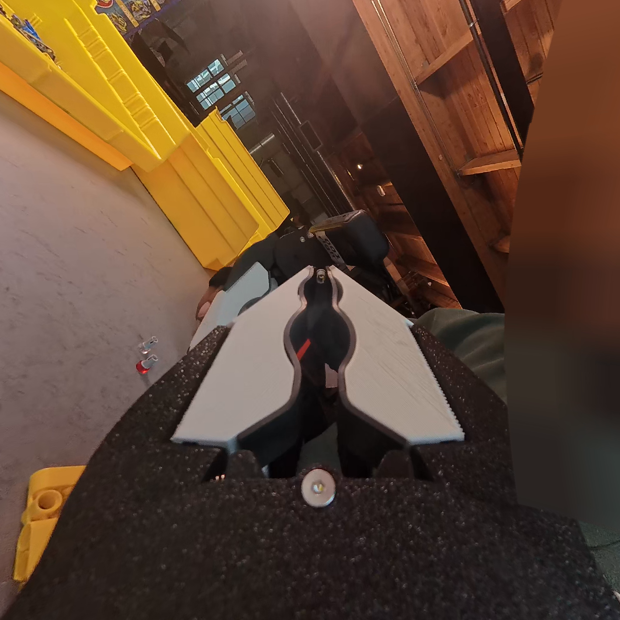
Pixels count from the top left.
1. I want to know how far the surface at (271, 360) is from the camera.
85 mm.
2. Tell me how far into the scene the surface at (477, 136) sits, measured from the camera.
3504 mm.
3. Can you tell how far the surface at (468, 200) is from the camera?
3996 mm.
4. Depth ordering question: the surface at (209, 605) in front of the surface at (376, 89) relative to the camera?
Yes.
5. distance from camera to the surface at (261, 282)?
265 mm.
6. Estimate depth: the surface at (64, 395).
145 mm.
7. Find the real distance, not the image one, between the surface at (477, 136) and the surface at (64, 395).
4586 mm.
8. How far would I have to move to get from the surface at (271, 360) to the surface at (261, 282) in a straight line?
186 mm.
